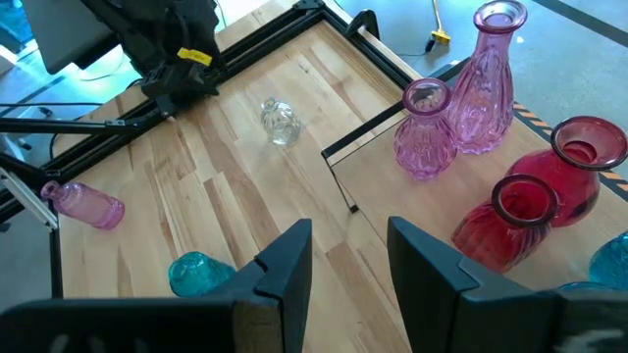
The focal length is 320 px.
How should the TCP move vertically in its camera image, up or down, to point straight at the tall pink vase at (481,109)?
Per the wrist feed, pointing the jaws at the tall pink vase at (481,109) needs a move up.
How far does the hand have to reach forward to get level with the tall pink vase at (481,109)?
Ignoring sideways offset, the tall pink vase at (481,109) is ahead of the fingertips along the gripper's axis by 20.0 centimeters.
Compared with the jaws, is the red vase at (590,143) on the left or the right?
To center on the red vase at (590,143), the arm must translate right.
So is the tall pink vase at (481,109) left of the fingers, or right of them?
In this image, the tall pink vase at (481,109) sits on the gripper's right.
